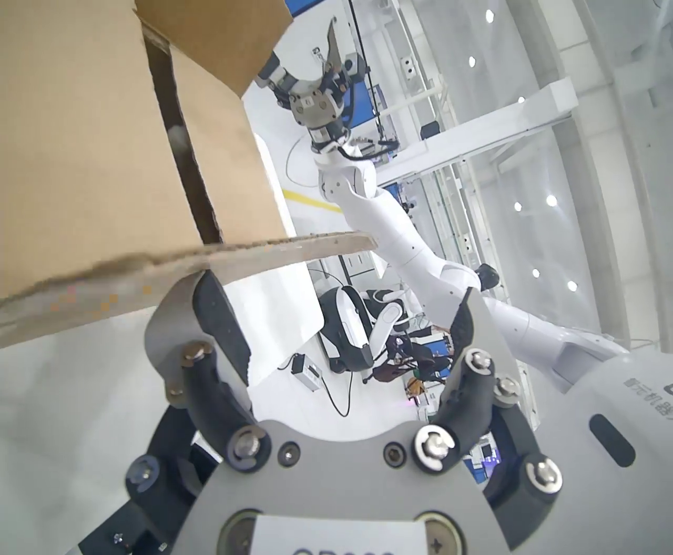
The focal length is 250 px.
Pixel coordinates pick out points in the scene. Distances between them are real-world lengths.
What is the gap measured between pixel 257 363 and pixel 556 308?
22.530ft

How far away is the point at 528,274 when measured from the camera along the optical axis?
572.2 cm

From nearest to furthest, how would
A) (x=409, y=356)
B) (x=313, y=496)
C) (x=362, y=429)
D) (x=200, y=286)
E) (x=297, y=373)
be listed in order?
(x=313, y=496) → (x=200, y=286) → (x=297, y=373) → (x=362, y=429) → (x=409, y=356)

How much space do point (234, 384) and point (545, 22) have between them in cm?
584.9

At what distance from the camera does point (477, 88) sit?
16.011ft

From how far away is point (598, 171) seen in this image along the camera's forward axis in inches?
145.77

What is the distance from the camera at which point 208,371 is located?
0.07 metres

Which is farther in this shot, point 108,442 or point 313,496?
point 108,442

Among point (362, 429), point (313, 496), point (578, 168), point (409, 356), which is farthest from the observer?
point (578, 168)

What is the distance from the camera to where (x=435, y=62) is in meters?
4.96

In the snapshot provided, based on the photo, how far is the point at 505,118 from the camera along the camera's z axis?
14.364ft

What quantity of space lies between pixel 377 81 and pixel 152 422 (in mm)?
6702

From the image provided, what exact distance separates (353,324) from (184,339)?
198.5 centimetres

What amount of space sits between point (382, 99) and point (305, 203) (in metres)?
4.11

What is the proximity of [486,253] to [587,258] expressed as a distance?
187.5 cm

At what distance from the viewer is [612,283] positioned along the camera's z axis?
423.1cm

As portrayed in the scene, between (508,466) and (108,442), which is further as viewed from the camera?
(108,442)

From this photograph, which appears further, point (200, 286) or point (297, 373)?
point (297, 373)

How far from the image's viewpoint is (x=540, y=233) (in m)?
5.13

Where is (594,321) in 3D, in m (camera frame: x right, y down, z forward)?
(5.150, 0.905, 4.823)

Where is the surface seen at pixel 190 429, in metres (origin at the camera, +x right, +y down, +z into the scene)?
(-0.049, 0.049, 0.078)

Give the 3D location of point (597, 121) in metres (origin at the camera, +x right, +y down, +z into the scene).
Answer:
(3.973, -2.450, 3.506)

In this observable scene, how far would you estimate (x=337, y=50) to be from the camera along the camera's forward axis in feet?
0.98
